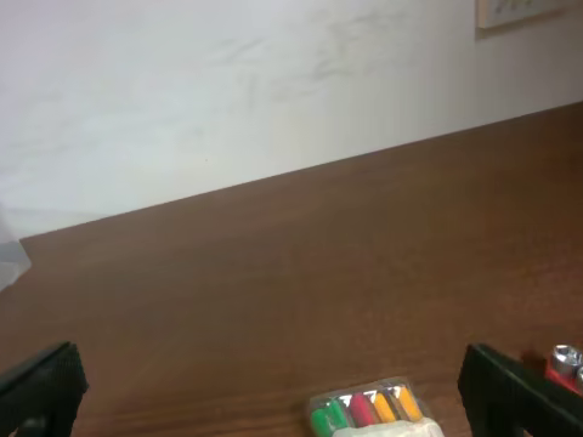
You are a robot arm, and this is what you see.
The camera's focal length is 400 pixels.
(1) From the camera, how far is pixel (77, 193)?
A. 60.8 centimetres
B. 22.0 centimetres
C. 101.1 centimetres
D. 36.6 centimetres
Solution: A
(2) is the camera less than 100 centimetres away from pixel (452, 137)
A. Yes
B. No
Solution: A
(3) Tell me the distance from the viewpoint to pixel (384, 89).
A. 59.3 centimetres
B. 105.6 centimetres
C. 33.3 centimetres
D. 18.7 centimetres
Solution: A
